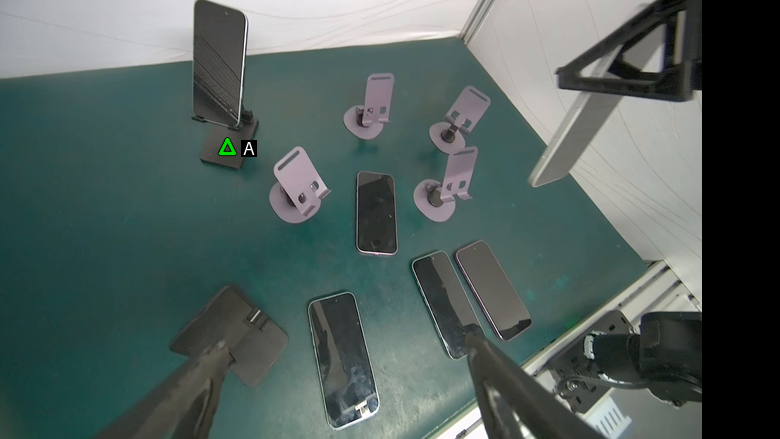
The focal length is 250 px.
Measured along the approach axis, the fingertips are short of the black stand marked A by 0.38 m.
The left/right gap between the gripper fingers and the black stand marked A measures 0.21 m left.
